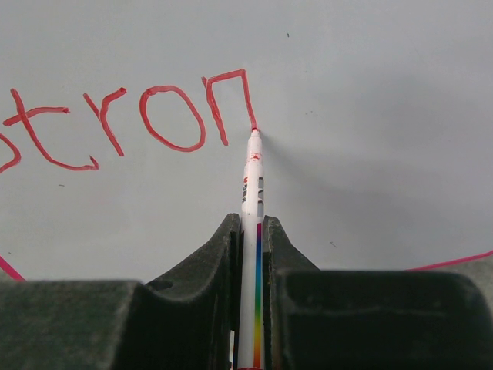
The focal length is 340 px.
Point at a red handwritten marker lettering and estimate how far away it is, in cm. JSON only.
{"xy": [159, 89], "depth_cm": 16.7}
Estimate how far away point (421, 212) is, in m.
0.269
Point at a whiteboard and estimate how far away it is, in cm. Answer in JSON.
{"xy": [420, 96], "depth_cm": 19.4}
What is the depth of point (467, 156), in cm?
23.5
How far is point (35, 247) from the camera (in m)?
0.225
